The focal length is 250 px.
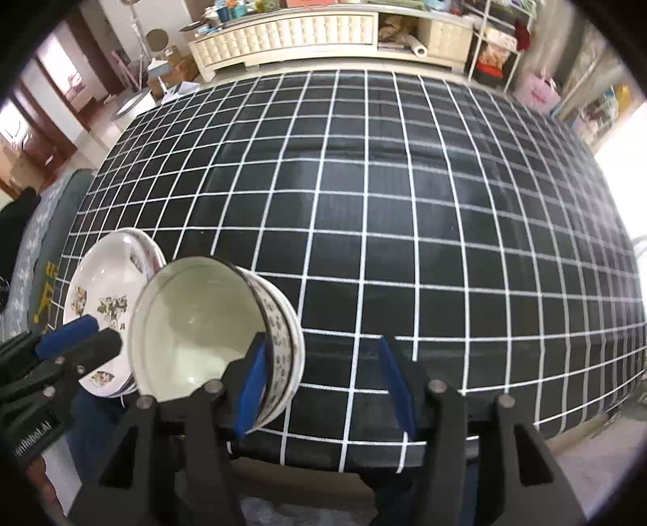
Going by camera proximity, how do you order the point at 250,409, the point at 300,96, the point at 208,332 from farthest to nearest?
the point at 300,96, the point at 208,332, the point at 250,409

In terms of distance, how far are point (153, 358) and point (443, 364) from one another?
0.723ft

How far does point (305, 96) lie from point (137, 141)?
0.35 meters

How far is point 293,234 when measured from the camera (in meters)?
0.23

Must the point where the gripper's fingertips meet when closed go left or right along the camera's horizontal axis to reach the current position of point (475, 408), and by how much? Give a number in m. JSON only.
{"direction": "right", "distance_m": 0.052}

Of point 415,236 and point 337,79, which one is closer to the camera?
point 415,236

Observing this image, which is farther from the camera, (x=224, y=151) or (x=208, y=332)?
(x=224, y=151)

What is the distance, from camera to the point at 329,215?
9.30 inches

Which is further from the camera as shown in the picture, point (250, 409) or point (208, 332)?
point (208, 332)

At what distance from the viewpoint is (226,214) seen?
0.813ft

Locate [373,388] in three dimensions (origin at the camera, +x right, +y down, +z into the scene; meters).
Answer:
(0.040, 0.092, 0.183)

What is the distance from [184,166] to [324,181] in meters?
0.21

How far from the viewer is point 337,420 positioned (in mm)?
176

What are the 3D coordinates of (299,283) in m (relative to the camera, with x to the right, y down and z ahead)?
(-0.022, 0.008, 0.216)

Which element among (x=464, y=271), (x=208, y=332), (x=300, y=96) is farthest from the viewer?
(x=300, y=96)

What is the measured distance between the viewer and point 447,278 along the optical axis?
207 millimetres

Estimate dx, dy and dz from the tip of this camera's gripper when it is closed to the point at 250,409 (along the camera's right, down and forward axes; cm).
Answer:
(-2.8, 1.3, -5.2)

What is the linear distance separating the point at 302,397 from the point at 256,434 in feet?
0.18

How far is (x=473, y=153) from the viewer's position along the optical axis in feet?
0.83

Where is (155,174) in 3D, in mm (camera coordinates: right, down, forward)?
(-259, -153, 290)

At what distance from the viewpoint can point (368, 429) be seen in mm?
171

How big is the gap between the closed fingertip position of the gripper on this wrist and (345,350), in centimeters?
7.2

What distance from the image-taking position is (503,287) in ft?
0.65

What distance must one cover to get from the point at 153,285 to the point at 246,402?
0.330 ft

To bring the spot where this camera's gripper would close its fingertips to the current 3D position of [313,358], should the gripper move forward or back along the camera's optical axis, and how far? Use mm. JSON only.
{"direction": "forward", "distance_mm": 66}

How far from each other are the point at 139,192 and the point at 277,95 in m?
0.27

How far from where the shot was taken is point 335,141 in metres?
0.27
